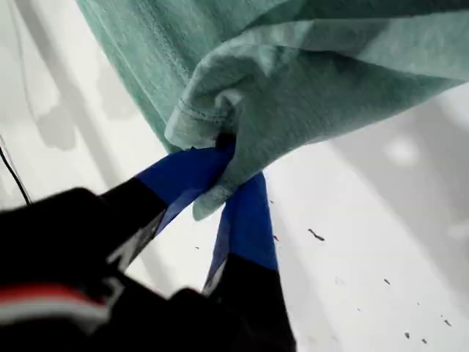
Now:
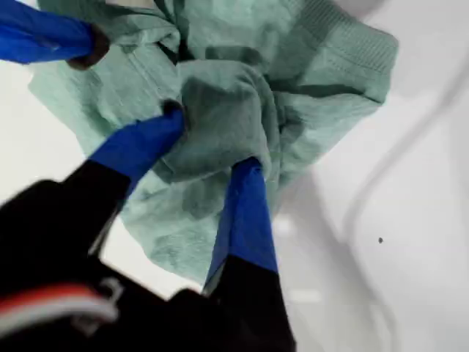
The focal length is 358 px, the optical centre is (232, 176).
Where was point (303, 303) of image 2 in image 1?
out of view
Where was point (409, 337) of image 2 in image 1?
out of view
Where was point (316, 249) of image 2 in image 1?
out of view
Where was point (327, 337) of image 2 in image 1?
out of view
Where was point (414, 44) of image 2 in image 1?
out of view
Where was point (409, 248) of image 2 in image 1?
out of view
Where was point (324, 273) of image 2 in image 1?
out of view
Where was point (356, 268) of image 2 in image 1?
out of view
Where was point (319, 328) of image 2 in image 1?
out of view
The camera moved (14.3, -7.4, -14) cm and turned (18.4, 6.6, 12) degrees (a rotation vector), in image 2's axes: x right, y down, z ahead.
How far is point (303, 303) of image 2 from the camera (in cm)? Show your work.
In image 1: out of view, so can't triangulate
Estimated depth: about 24.0 cm
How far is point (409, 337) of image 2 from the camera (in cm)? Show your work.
In image 1: out of view, so can't triangulate
Estimated depth: about 21.6 cm
